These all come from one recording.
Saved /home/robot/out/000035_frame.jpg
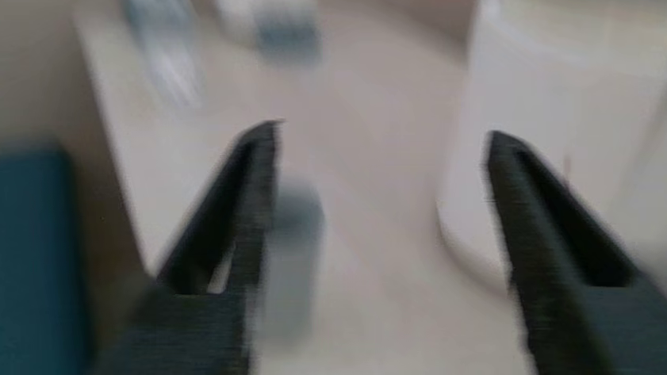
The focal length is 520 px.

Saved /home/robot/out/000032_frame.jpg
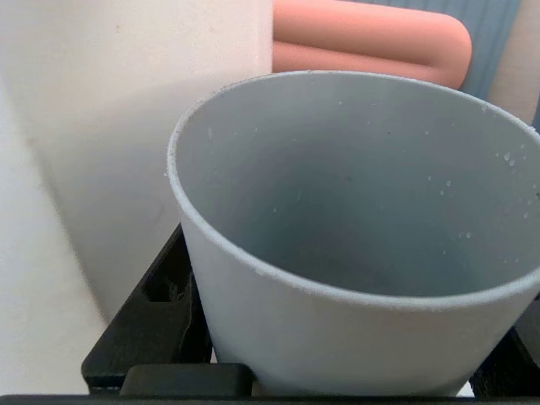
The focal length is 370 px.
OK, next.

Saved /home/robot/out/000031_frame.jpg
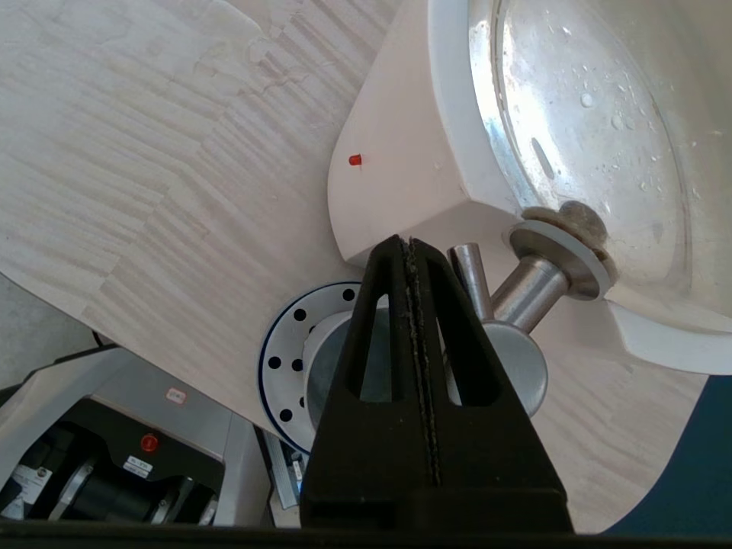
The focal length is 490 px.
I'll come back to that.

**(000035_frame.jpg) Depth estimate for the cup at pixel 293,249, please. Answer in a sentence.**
Relative to the camera, the cup at pixel 293,249 sits at a depth of 39.5 cm.

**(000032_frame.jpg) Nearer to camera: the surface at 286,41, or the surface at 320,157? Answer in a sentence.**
Comparing how far the surface at 286,41 and the surface at 320,157 are from the camera, the nearer is the surface at 320,157.

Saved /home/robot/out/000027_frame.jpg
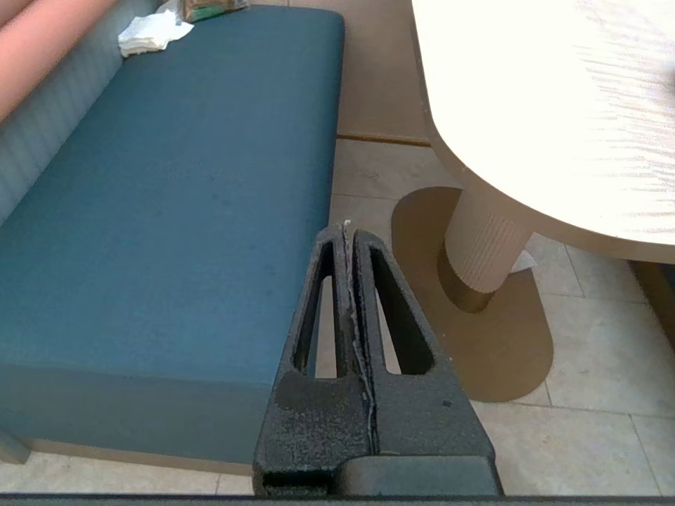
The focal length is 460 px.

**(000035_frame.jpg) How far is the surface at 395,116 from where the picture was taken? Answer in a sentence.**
In camera coordinates, the surface at 395,116 has a depth of 82.9 cm.

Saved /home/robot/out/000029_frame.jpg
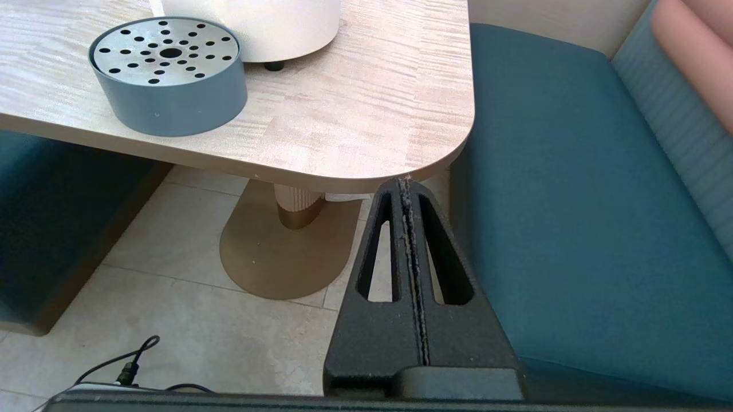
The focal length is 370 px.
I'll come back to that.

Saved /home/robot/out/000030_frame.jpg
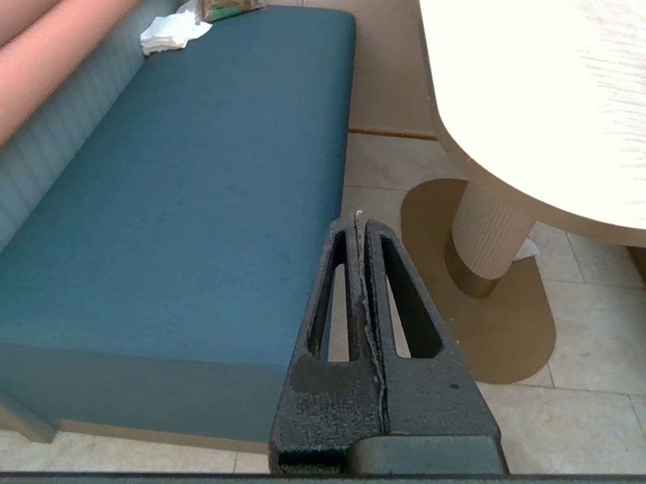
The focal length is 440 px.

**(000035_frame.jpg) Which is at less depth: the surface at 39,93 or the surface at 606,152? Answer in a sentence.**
The surface at 39,93 and the surface at 606,152 differ in depth, and the closer of them is the surface at 606,152.

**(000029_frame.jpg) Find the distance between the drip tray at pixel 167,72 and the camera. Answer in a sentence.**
The estimated depth of the drip tray at pixel 167,72 from the camera is 30.4 cm.

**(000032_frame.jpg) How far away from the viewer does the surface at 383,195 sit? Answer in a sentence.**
The distance between the camera and the surface at 383,195 comes out to 11.7 cm.

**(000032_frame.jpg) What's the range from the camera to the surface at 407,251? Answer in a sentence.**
Along the camera's viewing axis, the surface at 407,251 is 11.9 cm out.

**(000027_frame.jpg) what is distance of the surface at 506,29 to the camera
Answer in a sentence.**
The surface at 506,29 lies at roughly 60.2 cm from the camera.

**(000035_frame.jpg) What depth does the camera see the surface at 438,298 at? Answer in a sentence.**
The estimated depth of the surface at 438,298 from the camera is 49.5 cm.

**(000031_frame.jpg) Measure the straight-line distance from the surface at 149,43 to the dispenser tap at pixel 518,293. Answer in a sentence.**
The straight-line distance between the surface at 149,43 and the dispenser tap at pixel 518,293 is 34.4 cm.

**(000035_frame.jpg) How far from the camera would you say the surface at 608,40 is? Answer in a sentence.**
The distance from the camera to the surface at 608,40 is 35.6 cm.

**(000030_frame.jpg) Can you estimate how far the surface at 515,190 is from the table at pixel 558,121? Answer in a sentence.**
The straight-line distance between the table at pixel 558,121 and the surface at 515,190 is 12.9 cm.

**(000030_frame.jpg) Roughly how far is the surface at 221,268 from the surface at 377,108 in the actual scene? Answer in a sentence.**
The direct distance between the surface at 221,268 and the surface at 377,108 works out to 120.3 cm.

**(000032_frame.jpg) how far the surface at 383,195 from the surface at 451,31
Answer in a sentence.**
The surface at 451,31 lies at a distance from the surface at 383,195 of about 94.8 cm.

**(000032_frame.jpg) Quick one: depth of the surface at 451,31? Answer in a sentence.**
The range from the camera to the surface at 451,31 is 86.7 cm.

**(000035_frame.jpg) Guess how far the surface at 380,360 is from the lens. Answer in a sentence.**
Relative to the camera, the surface at 380,360 sits at a depth of 43.0 cm.

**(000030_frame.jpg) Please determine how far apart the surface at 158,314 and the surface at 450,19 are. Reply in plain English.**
Straight-line distance, the surface at 158,314 to the surface at 450,19: 56.4 cm.

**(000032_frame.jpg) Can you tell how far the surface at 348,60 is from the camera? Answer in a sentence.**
From the lens, the surface at 348,60 is about 94.9 cm away.

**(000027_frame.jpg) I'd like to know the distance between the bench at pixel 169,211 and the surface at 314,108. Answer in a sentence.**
Measured point to point, the bench at pixel 169,211 and the surface at 314,108 are 41.6 cm apart.

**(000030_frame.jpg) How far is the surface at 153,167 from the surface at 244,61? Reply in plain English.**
Straight-line distance, the surface at 153,167 to the surface at 244,61: 43.8 cm.

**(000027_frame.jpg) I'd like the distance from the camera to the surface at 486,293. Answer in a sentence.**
The distance between the lens and the surface at 486,293 is 119.3 cm.

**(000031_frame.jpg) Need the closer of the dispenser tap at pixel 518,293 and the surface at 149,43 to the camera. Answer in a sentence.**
The dispenser tap at pixel 518,293 and the surface at 149,43 differ in depth, and the closer of them is the dispenser tap at pixel 518,293.

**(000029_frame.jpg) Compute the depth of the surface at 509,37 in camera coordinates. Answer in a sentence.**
The camera is separated from the surface at 509,37 by 125.5 cm.

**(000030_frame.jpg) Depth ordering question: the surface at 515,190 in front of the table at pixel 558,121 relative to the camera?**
Yep

